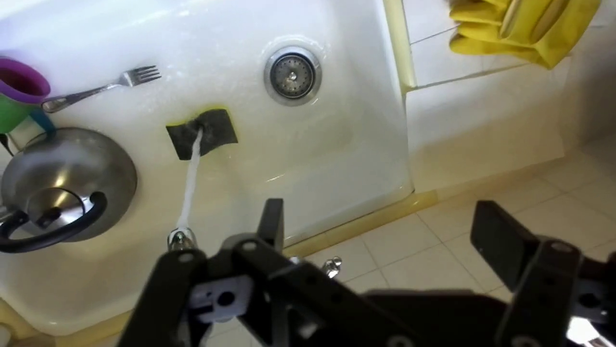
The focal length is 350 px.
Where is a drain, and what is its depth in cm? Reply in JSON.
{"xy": [294, 66], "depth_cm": 66.7}
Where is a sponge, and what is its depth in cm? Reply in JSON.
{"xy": [212, 121], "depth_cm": 65.9}
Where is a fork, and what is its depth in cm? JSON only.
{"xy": [137, 76], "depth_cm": 61.1}
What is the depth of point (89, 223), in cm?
50.2
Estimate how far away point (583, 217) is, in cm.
52.1
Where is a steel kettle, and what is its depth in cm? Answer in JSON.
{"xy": [69, 177], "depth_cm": 55.9}
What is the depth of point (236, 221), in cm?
70.8
